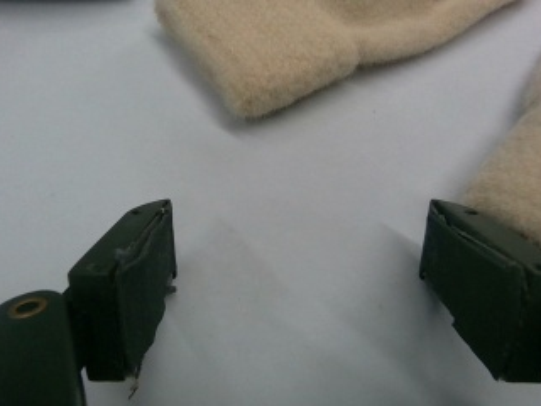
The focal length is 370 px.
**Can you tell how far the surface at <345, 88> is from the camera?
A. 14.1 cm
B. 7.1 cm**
A.

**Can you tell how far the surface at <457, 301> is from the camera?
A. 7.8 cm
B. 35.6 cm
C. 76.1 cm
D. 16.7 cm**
A.

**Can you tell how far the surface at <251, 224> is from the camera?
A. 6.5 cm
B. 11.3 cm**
B.

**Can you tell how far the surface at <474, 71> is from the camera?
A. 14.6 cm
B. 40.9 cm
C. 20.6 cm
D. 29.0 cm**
A.

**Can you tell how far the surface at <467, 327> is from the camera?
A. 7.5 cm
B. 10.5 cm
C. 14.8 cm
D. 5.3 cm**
A.

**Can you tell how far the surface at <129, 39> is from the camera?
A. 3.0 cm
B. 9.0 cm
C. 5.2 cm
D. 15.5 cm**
D.

